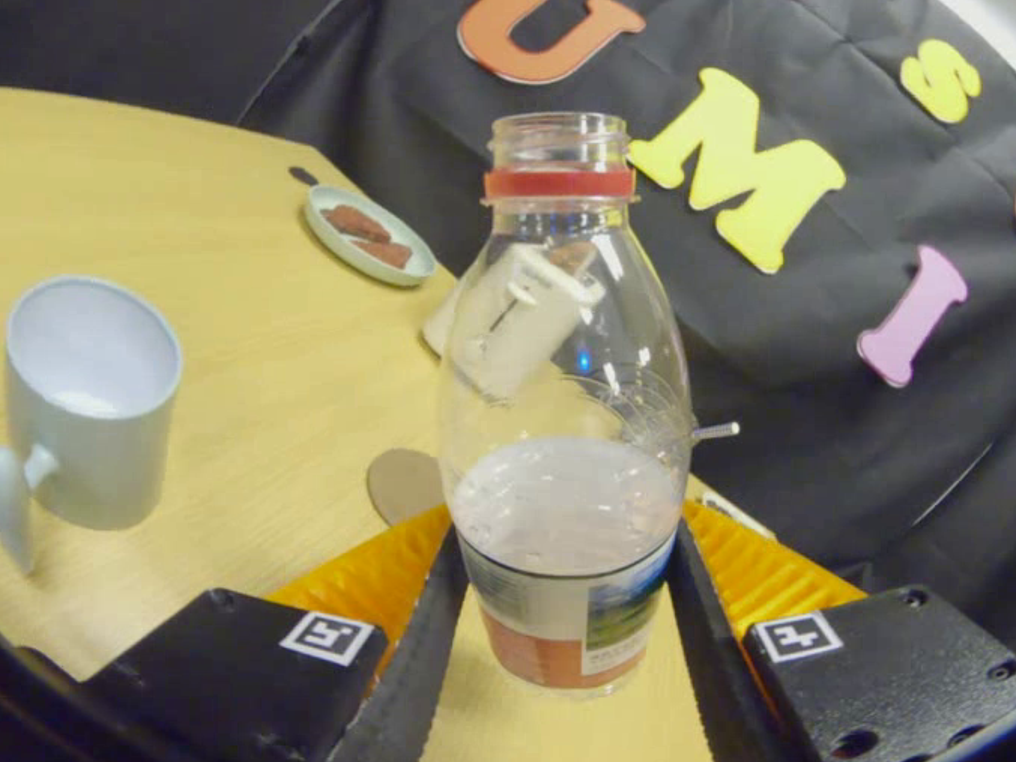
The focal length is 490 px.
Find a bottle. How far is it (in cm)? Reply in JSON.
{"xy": [567, 385], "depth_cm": 9.5}
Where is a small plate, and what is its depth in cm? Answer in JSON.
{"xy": [340, 200], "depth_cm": 62.0}
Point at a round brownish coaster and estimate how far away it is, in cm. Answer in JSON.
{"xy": [400, 471], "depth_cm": 31.3}
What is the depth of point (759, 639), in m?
0.06
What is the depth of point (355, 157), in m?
0.84
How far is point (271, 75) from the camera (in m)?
0.85
